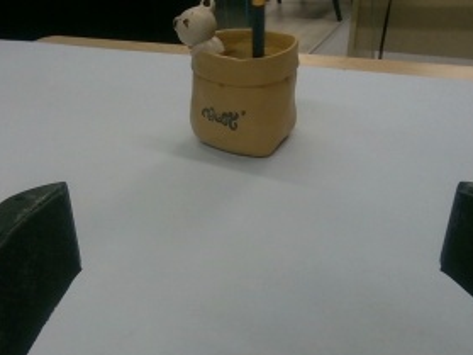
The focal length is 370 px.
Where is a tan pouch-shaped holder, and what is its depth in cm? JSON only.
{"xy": [243, 90], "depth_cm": 25.4}
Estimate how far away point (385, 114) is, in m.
0.325
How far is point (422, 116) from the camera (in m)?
0.315
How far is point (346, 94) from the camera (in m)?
0.363
